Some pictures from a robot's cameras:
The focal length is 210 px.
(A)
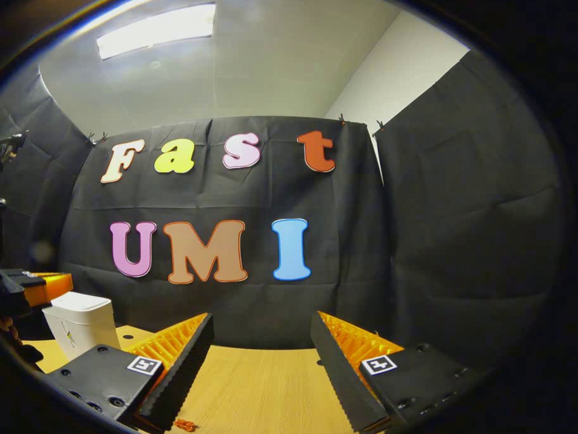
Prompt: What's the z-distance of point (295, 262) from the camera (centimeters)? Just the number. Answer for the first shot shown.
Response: 85.4

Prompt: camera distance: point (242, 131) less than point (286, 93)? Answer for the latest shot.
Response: yes

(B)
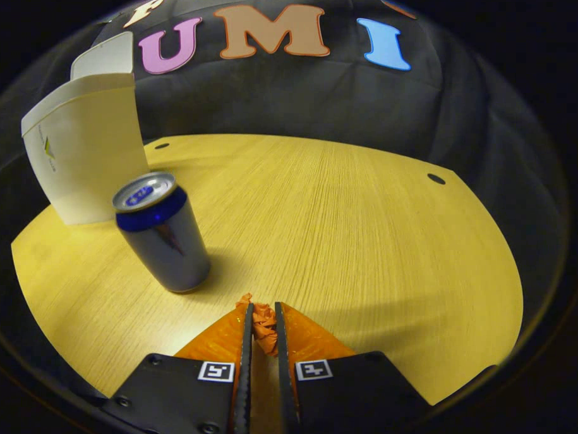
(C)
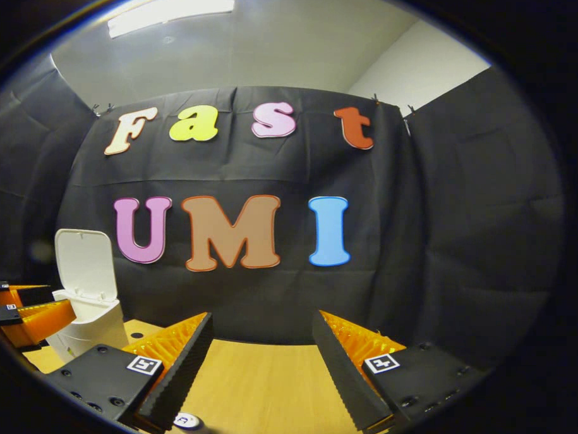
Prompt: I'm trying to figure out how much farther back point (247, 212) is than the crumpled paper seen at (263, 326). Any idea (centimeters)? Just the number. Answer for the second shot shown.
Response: 16.1

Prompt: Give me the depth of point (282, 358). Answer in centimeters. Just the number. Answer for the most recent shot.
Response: 54.4

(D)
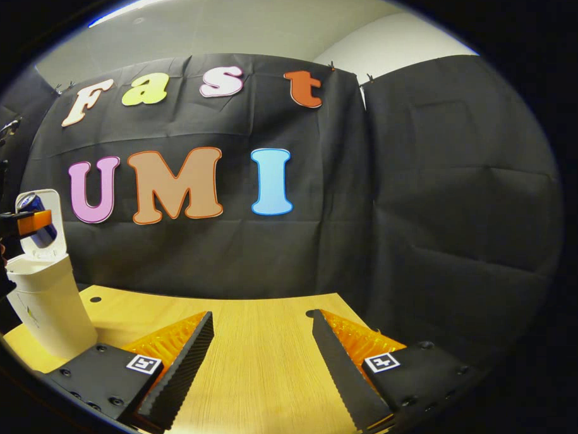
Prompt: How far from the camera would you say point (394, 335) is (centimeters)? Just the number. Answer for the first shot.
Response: 72.3

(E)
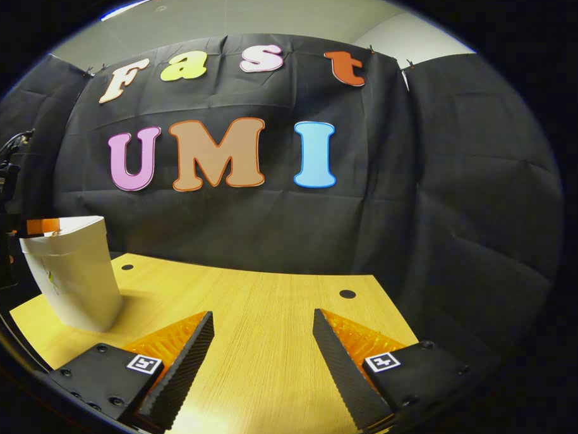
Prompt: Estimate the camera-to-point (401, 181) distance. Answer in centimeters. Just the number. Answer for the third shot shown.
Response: 84.1

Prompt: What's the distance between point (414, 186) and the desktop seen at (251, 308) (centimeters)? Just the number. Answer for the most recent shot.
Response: 84.3

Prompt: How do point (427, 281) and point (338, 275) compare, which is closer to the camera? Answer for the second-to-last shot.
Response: point (427, 281)

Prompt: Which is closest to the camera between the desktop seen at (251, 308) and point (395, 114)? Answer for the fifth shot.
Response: desktop seen at (251, 308)

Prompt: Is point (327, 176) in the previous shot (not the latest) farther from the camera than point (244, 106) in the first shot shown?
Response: no

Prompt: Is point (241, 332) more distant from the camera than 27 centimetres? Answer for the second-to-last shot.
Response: yes

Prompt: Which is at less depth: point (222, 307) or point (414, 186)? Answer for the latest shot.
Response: point (222, 307)

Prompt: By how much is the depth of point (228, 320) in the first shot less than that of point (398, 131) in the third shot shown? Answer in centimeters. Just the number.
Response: 15.6

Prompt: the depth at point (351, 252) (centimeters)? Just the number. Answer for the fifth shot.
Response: 82.1

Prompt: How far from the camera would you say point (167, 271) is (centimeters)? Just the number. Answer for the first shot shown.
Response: 79.3

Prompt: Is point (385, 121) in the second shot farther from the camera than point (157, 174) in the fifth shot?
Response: no

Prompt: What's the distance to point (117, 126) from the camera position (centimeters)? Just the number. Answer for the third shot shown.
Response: 81.5

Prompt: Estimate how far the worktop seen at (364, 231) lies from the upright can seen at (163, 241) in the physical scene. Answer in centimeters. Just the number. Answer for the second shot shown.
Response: 22.5

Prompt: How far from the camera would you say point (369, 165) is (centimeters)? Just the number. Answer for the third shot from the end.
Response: 85.3

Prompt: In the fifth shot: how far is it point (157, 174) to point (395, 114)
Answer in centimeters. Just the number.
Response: 107.9

